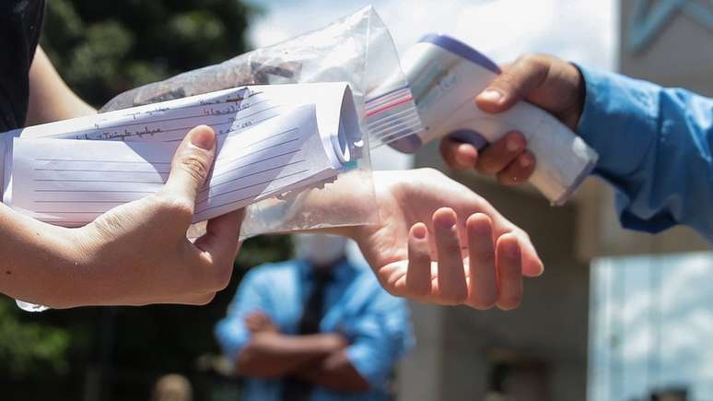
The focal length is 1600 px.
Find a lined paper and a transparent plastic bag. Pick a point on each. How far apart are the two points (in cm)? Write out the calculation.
Lined paper: at (146, 171), depth ≈ 94.7 cm
Transparent plastic bag: at (310, 64), depth ≈ 102.5 cm
Gap across the image ≈ 11.8 cm
Depth gap = 102.5 - 94.7 = 7.8 cm
Distance = sqrt(gap across the image^2 + depth gap^2) = sqrt(11.8^2 + 7.8^2) = 14.1 cm
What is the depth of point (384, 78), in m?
1.076
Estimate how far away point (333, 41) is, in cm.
103.3
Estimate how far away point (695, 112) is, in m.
1.241
